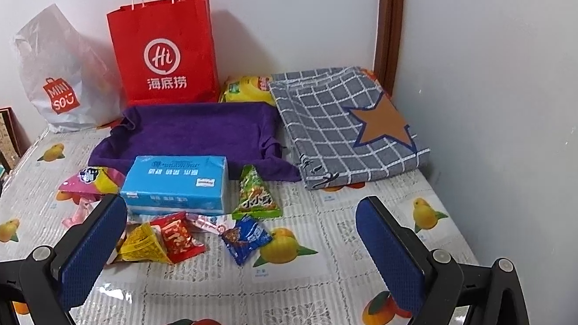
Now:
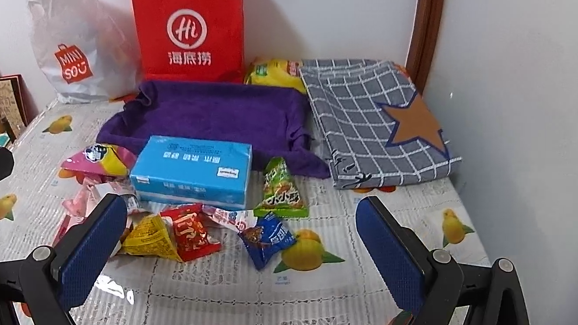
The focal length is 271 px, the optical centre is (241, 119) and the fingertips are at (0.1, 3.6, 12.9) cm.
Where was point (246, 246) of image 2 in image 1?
[227, 246]
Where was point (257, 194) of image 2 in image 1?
[235, 200]
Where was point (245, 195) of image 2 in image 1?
[222, 200]
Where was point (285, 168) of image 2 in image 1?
[255, 174]
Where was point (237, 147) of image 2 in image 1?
[212, 159]
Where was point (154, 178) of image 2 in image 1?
[142, 192]
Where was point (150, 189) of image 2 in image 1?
[139, 203]
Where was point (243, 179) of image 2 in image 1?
[219, 187]
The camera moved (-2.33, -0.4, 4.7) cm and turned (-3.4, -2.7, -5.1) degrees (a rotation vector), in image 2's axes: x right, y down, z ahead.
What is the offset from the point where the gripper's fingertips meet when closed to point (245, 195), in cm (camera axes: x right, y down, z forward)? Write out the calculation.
Same point in image 1: (222, 200)
Lens distortion: too large to triangulate
Estimated depth ≈ 32.2 cm
Right of the camera ≈ 0.5 cm
Down from the camera ≈ 9.3 cm
From the fingertips = (right, down, depth) − fingertips = (0.5, 9.3, 32.2) − (0.1, 3.6, 12.9) = (0.4, 5.7, 19.3) cm
Would the fingertips close on that exact spot? no
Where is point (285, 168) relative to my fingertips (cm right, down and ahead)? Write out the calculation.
Same point in image 1: (255, 174)
Lens distortion: small
Without the rotation = (255, 174) rotated by (3.4, 2.7, 5.1) degrees = (263, 159)
Disparity in x = 263 − 285 = -22 px
Pixels from centre = 263 − 241 = 22 px
Depth = (focal length × move right − pixels from centre × move ahead) / disparity = (271 × (-2.33) − 22 × 4.7) / (-22) = (-631.43 − 103.4) / (-22) = -734.83 / (-22) = 33.4 cm
Right of the camera ≈ 5.5 cm
Down from the camera ≈ 6.2 cm
From the fingertips = (right, down, depth) − fingertips = (5.5, 6.2, 33.4) − (0.1, 3.6, 12.9) = (5.4, 2.6, 20.5) cm
Would the fingertips close on that exact spot? no
